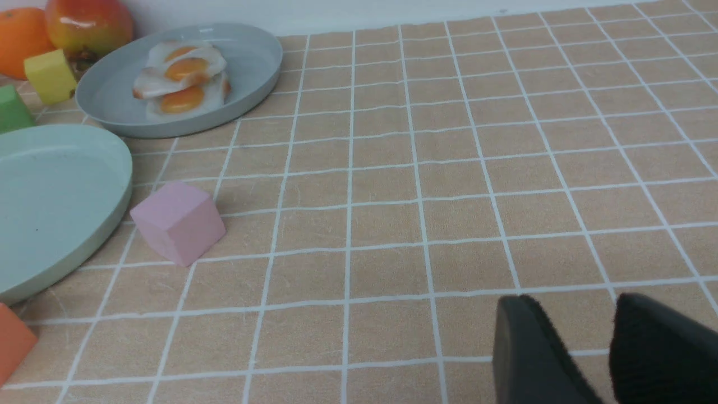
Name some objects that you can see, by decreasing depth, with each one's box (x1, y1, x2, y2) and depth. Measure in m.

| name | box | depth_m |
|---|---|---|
| gray plate | [75, 23, 283, 139] | 0.503 |
| orange fruit | [0, 7, 56, 80] | 0.499 |
| red yellow apple | [45, 0, 134, 65] | 0.488 |
| yellow block | [24, 49, 77, 105] | 0.473 |
| fried egg | [133, 41, 227, 99] | 0.464 |
| fried egg | [146, 71, 231, 122] | 0.442 |
| green block | [0, 85, 35, 134] | 0.431 |
| pale green plate | [0, 125, 132, 305] | 0.380 |
| pink cube | [130, 181, 226, 267] | 0.298 |
| orange block | [0, 304, 38, 386] | 0.271 |

